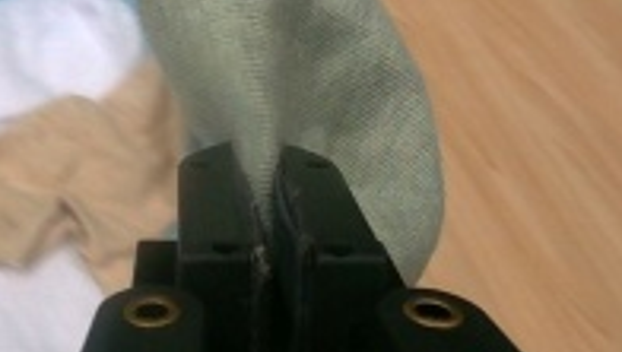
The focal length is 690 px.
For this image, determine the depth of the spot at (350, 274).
I'd say 7.5 cm.
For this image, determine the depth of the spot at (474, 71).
I'd say 43.4 cm.
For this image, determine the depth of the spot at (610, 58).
I'd say 47.6 cm.
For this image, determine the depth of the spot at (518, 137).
I'd say 41.7 cm.
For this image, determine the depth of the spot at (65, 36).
I'd say 34.5 cm.
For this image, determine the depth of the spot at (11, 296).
I'd say 25.8 cm.
